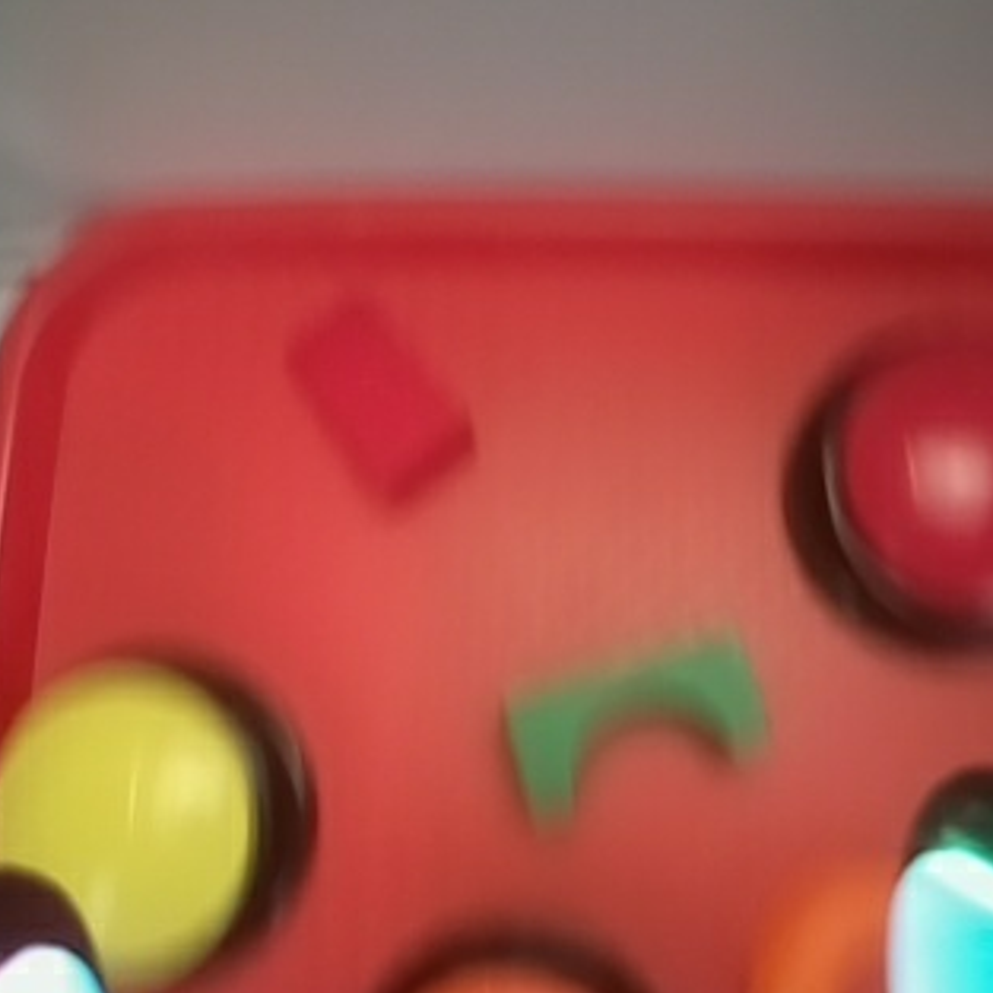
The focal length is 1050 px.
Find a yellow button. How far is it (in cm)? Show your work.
Position in the image: (128, 778)
Opposite edges: (30, 705), (233, 914)
Apparent size = √((233 - 30)² + (914 - 705)²) = 291 px
Actual size ≈ 7.9 cm
Depth = focal length × actual size / apparent size = 1050 × 7.9 / 291 = 28.5 cm
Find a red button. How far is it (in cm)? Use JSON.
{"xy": [975, 464], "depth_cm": 26.2}
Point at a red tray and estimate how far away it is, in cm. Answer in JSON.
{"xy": [642, 353], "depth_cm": 31.7}
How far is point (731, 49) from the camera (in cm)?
26.4
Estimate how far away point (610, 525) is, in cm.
30.6
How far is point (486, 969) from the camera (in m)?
0.268
